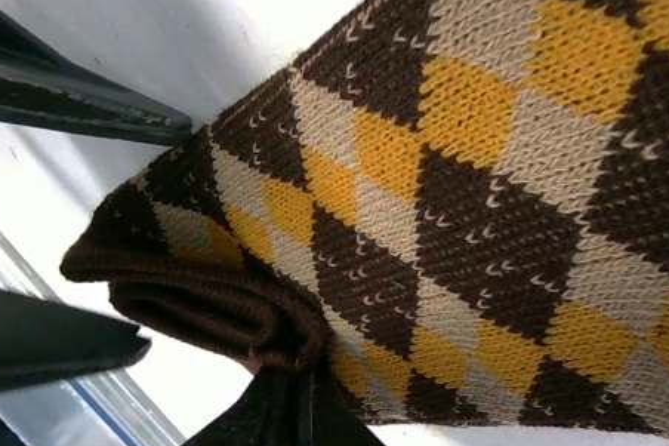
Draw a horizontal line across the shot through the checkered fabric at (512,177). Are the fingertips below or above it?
Below.
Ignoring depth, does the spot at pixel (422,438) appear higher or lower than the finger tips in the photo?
Lower.
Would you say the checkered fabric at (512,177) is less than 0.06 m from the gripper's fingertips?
No.
